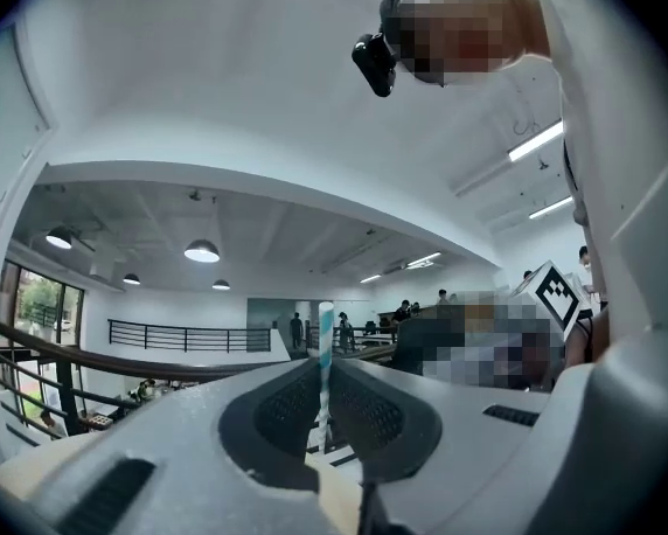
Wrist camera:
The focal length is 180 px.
I need to know if the spot at (x=227, y=125) is closer than 2 m to the camera.
Answer:
yes
Is the camera more than 6 m away from the spot at (x=167, y=207)?
Answer:
no
distance from camera to the spot at (x=396, y=175), in m?
Answer:
2.07 m
How far away does the spot at (x=236, y=292) sit from the point where this was shot, in m?
Answer:
5.96 m
Looking at this photo, what's the depth of the spot at (x=361, y=158), in m?
Answer:
1.79 m
